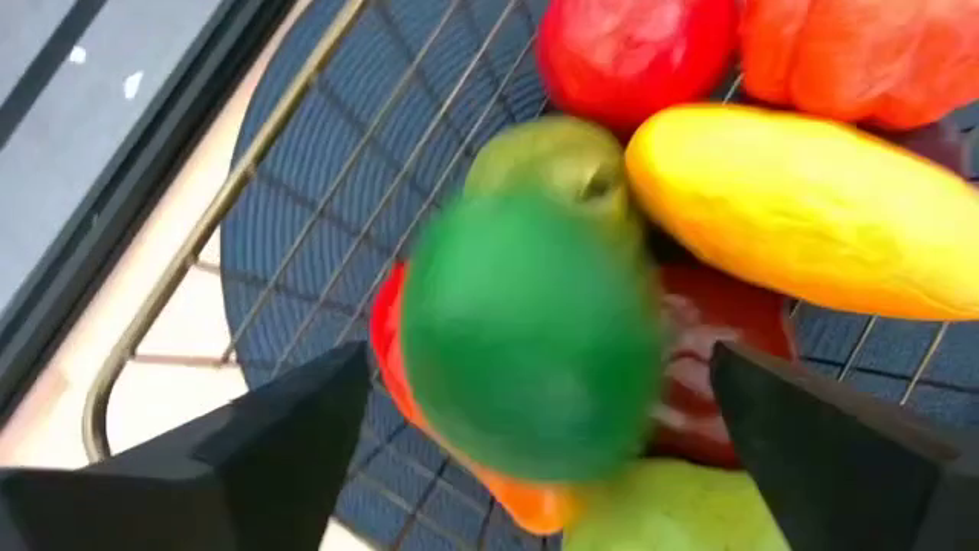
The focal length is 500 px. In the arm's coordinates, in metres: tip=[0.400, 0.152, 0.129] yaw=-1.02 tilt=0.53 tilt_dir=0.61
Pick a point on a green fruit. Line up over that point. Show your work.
Green fruit: pixel (531, 326)
Going straight down, the gripper lands at: (538, 366)
Offset right in the picture: about -0.002 m
Offset up in the picture: about 0.008 m
Picture right, in the arm's axes = (cos(yaw), sin(yaw)) = (cos(-1.02), sin(-1.02)) = (0.523, -0.852)
Picture up, in the arm's axes = (-sin(yaw), cos(yaw)) = (0.852, 0.523)
Move = offset right * picture right + offset up * picture up = -0.002 * (0.523, -0.852) + 0.008 * (0.852, 0.523) = (0.006, 0.006) m
Goal = tip + move = (0.400, 0.152) + (0.006, 0.006) = (0.406, 0.158) m
Distance to move = sqrt(0.006^2 + 0.006^2) = 0.008 m
Lined up before the move (within 0.02 m)? 0.008 < 0.02, so yes
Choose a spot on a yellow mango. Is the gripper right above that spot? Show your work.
Yellow mango: pixel (834, 219)
Going straight down, the gripper lands at: (538, 366)
Offset right in the picture: about 0.082 m
Offset up in the picture: about 0.039 m
Picture right, in the arm's axes = (cos(yaw), sin(yaw)) = (cos(-1.02), sin(-1.02)) = (0.523, -0.852)
Picture up, in the arm's axes = (-sin(yaw), cos(yaw)) = (0.852, 0.523)
Move = offset right * picture right + offset up * picture up = 0.082 * (0.523, -0.852) + 0.039 * (0.852, 0.523) = (0.076, -0.049) m
Goal = tip + move = (0.400, 0.152) + (0.076, -0.049) = (0.476, 0.103) m
Distance to move = sqrt(0.076^2 + (-0.049)^2) = 0.090 m
Lined up (within 0.02 m)? 0.090 >= 0.02, so no
